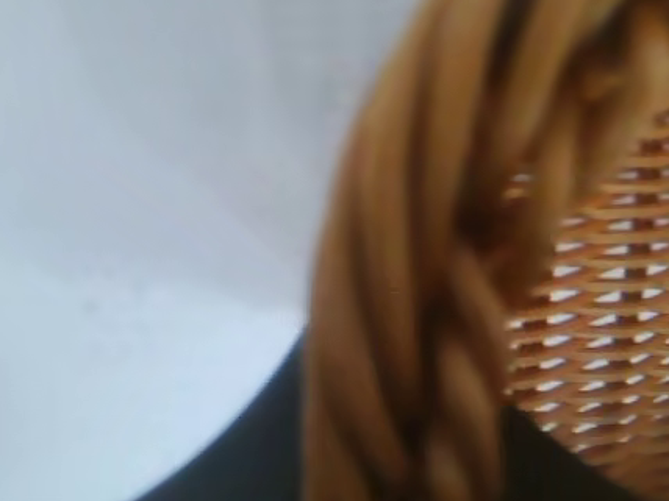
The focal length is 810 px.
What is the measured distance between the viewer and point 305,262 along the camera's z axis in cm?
23.5

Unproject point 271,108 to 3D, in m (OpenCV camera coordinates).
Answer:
(-0.017, -0.038, 0.213)

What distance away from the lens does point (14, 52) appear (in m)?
0.190

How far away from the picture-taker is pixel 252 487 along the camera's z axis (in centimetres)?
7.5

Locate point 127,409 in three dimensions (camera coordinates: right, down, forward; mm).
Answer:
(-58, 45, 235)

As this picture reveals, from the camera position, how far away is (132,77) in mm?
200

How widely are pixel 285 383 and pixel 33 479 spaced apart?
0.532 ft

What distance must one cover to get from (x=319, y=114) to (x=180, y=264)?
0.056m

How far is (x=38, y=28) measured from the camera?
190 mm

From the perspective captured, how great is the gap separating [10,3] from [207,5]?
44 millimetres

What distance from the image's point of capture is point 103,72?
19.8 centimetres

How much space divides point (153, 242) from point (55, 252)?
0.024 meters

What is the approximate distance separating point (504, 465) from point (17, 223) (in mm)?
162

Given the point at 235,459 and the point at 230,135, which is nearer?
the point at 235,459

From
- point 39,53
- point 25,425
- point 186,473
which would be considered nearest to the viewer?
point 186,473

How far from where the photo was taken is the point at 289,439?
8.6cm

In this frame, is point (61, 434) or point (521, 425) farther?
point (61, 434)

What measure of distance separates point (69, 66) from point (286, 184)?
63 millimetres

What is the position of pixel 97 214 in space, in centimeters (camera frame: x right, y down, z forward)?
(-6.0, -0.9, 21.1)

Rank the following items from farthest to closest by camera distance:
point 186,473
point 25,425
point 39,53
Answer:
point 25,425 > point 39,53 > point 186,473

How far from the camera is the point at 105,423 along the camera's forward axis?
23.5cm

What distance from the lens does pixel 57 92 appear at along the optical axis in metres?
0.197

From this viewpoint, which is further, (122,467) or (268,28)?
(122,467)
